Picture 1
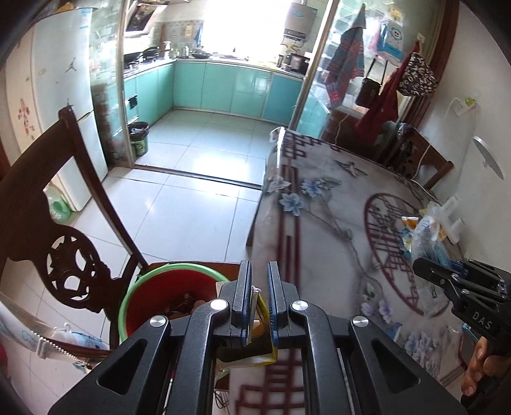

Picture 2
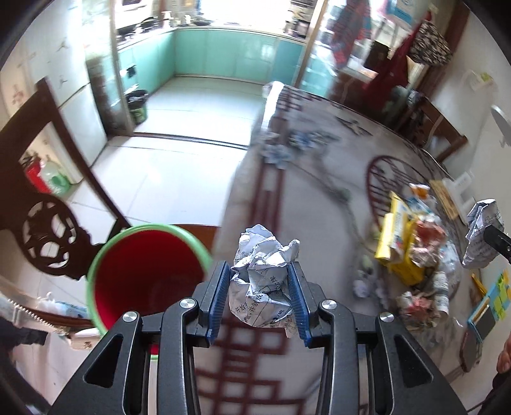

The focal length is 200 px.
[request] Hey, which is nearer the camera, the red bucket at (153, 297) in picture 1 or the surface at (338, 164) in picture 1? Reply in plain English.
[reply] The red bucket at (153, 297) in picture 1 is nearer the lens.
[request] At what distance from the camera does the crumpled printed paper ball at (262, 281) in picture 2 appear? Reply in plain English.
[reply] Depth: 11.5 cm.
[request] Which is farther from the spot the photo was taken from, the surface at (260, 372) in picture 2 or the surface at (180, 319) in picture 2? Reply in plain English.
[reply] The surface at (260, 372) in picture 2 is the more distant one.
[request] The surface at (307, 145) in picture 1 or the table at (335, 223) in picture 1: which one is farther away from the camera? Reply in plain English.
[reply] That's the surface at (307, 145) in picture 1.
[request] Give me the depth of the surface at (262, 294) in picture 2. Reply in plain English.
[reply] It's 10.9 cm away.
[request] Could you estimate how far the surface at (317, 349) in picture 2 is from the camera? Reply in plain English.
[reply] Looks like 19.8 cm.
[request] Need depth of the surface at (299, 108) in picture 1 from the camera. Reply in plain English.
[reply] 104.2 cm from the camera.
